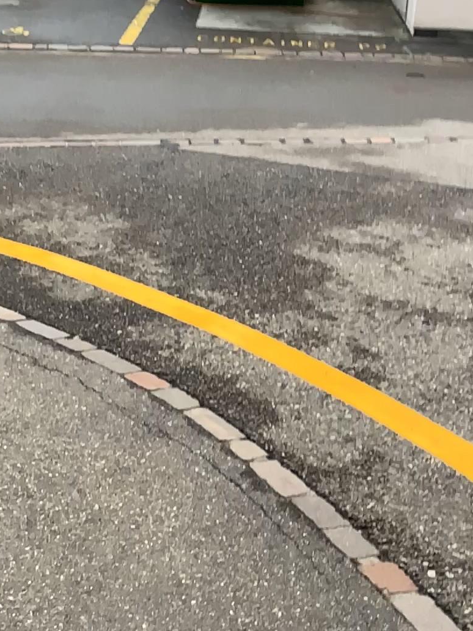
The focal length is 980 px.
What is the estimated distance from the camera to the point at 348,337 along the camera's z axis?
3906 millimetres

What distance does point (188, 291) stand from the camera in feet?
14.1

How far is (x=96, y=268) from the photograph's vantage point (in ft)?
14.7

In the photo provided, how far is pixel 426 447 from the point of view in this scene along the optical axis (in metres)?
3.15

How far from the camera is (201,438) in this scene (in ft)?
10.2

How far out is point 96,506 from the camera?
2.75 metres

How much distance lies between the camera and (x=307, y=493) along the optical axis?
9.40 ft

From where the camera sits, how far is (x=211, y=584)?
246 cm

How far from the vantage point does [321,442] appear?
124 inches
